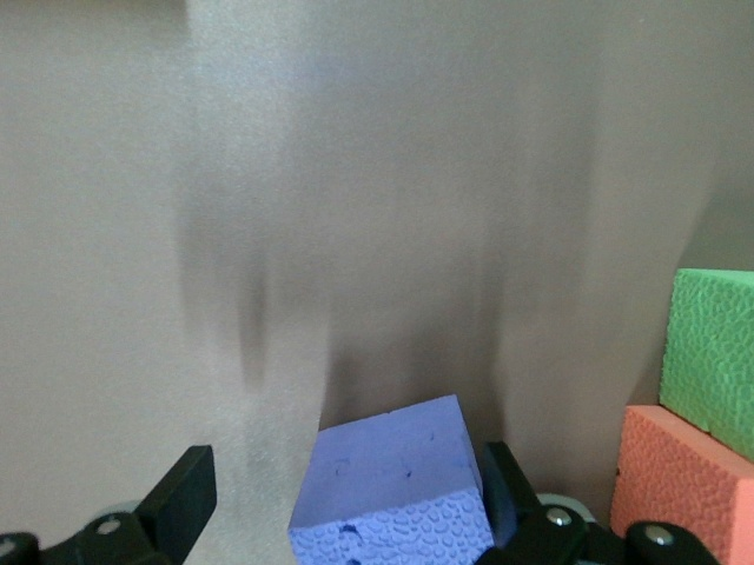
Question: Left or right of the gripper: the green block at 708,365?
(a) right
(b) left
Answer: a

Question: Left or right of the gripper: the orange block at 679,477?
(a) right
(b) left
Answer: a

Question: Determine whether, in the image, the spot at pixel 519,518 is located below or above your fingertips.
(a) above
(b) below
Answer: b

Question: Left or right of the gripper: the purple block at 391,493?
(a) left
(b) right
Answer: b

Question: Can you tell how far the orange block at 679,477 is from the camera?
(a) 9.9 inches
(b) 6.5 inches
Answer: b

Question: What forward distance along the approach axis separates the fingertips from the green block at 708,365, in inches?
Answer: 0.4 inches

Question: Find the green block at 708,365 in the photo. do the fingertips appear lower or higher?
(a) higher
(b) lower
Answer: b

